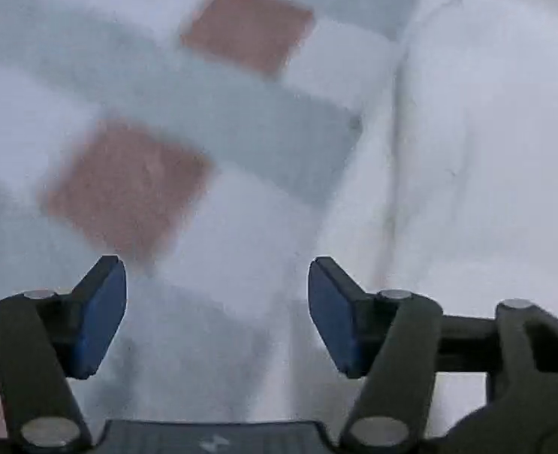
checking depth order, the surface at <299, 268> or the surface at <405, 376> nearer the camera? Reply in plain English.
It looks like the surface at <405, 376> is nearer.
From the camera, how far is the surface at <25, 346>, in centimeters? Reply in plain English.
It's 8.2 centimetres away.
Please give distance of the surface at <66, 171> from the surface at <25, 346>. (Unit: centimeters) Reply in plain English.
Roughly 21.0 centimetres in a straight line.
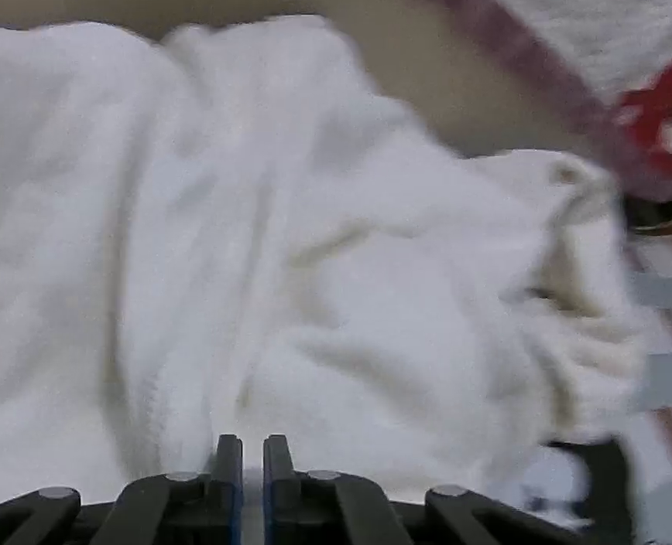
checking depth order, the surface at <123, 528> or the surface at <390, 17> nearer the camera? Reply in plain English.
It looks like the surface at <123, 528> is nearer.
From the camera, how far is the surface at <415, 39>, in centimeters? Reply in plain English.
It's 44.8 centimetres away.
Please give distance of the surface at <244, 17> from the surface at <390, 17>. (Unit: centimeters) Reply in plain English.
Roughly 11.4 centimetres in a straight line.
